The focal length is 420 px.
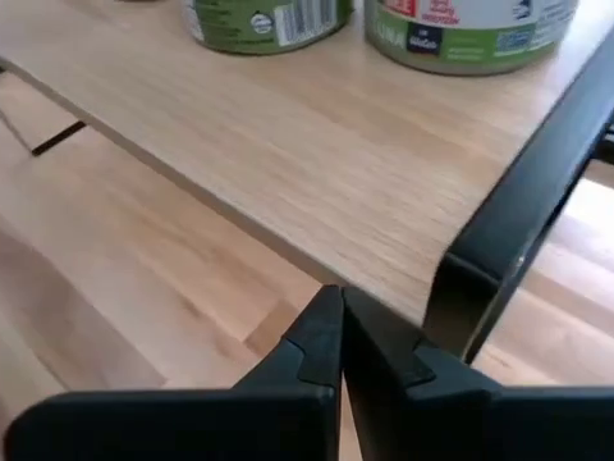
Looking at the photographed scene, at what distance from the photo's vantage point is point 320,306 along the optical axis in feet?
0.297

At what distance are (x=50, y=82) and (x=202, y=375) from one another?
0.173m

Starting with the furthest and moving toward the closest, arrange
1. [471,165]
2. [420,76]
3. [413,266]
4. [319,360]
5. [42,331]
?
[42,331] > [420,76] > [471,165] > [413,266] > [319,360]

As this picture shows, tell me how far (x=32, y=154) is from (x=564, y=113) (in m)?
0.440

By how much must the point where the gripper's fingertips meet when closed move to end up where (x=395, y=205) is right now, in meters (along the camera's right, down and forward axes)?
(0.015, -0.026, 0.011)

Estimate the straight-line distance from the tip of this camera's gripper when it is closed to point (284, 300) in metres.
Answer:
0.168

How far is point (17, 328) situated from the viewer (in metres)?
0.277

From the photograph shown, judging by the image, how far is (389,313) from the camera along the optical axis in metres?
0.086

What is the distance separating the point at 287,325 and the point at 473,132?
0.170 meters

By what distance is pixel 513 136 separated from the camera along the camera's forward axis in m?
0.134

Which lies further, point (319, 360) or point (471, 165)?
point (471, 165)

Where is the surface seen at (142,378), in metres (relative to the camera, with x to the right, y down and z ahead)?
(-0.099, 0.089, 0.248)

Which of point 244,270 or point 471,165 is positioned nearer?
point 471,165

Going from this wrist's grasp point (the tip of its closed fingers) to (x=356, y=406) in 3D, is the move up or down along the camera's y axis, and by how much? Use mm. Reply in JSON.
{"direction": "down", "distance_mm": 18}

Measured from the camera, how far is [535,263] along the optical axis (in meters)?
0.273

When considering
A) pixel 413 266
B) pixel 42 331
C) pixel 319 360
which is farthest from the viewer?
pixel 42 331

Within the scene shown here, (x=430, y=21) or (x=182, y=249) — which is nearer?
(x=430, y=21)

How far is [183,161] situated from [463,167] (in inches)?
3.61

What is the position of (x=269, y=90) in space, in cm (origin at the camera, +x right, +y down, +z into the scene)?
(-1.5, -5.5, 16.3)

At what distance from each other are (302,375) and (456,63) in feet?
0.437

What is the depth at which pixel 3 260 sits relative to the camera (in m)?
0.315

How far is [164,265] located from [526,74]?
249 millimetres

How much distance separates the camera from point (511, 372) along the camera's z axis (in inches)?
9.14

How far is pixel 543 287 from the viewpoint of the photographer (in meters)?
0.261

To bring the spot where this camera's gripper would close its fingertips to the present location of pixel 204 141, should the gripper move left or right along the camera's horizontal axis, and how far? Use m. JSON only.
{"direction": "left", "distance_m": 0.047}

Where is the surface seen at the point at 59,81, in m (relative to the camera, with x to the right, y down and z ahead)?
(-0.110, -0.067, 0.183)

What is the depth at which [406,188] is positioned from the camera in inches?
4.88
